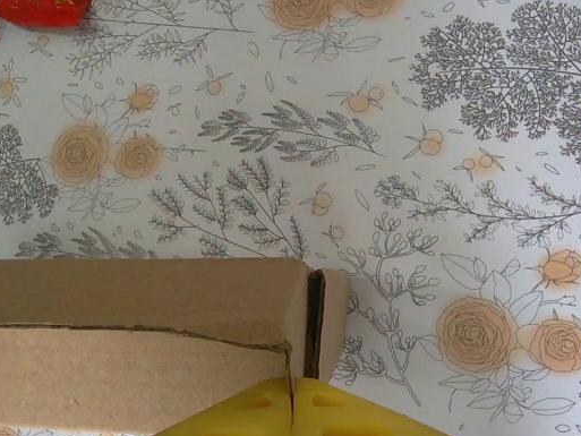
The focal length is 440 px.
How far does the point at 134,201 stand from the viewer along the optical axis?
27.3cm

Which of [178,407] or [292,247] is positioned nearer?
[178,407]

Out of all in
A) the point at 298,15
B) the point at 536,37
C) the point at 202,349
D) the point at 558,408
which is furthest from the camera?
the point at 298,15

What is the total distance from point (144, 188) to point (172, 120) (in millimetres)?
46

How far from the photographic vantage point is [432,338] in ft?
0.758

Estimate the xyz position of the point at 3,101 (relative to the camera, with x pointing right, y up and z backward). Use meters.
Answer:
(-0.197, 0.080, -0.302)

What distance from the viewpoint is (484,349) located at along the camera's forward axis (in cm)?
22.6

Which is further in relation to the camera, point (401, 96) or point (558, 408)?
point (401, 96)

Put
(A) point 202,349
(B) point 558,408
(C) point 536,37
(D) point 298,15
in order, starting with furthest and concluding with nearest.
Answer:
(D) point 298,15 → (C) point 536,37 → (B) point 558,408 → (A) point 202,349

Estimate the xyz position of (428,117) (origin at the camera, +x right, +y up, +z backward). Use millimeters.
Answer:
(77, 56, -250)

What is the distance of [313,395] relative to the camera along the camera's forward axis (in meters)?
0.081

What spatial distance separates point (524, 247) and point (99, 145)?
0.259m

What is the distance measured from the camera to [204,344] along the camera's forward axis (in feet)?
0.323

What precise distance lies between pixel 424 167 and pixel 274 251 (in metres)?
0.096

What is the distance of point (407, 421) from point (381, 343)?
17.1 cm

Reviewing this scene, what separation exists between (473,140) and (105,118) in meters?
0.225

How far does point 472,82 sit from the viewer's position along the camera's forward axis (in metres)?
0.249

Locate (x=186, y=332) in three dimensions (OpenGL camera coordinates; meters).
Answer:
(-0.023, -0.026, -0.098)

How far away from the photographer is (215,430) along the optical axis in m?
0.069

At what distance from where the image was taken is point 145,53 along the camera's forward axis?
0.288m

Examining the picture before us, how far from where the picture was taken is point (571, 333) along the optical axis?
0.220 m

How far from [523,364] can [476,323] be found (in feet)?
0.099
